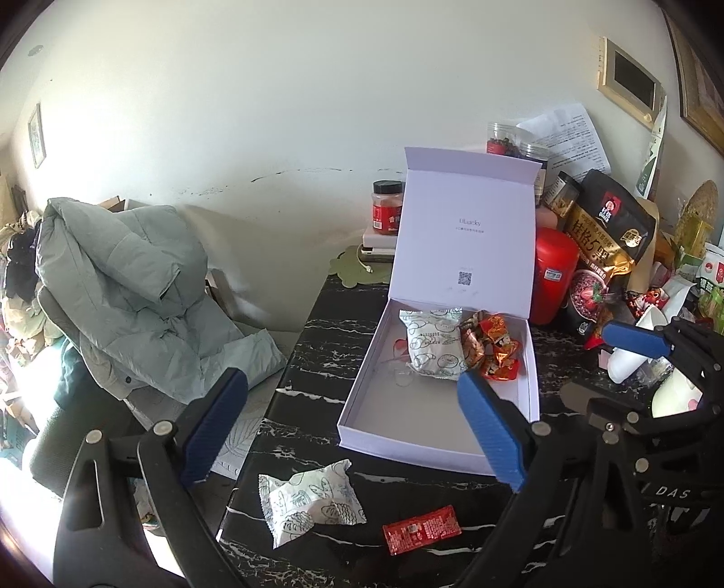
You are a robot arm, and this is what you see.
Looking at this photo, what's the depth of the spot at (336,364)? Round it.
40 centimeters
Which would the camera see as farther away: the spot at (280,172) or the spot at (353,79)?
the spot at (280,172)
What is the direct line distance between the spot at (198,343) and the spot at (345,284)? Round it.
49 centimeters
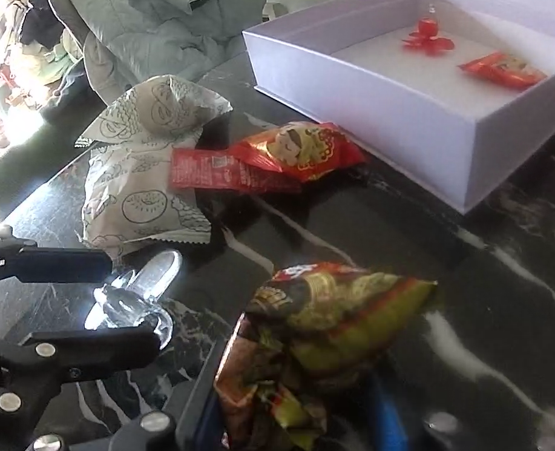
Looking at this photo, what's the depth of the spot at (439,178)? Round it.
18 centimeters
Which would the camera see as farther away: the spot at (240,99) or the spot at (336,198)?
the spot at (240,99)
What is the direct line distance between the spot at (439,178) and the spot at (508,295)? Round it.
7 centimeters
